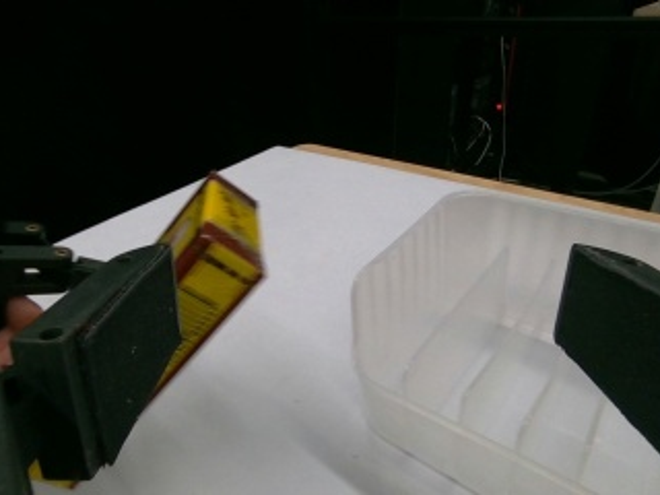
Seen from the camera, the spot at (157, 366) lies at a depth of 8.3 centimetres.
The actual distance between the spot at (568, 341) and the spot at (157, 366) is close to 8.4 centimetres.
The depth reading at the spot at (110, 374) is 6.8 centimetres.
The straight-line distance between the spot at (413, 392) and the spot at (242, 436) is 10.4 centimetres.
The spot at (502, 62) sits 187.8 centimetres from the camera.
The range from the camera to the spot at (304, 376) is 28.6 centimetres.
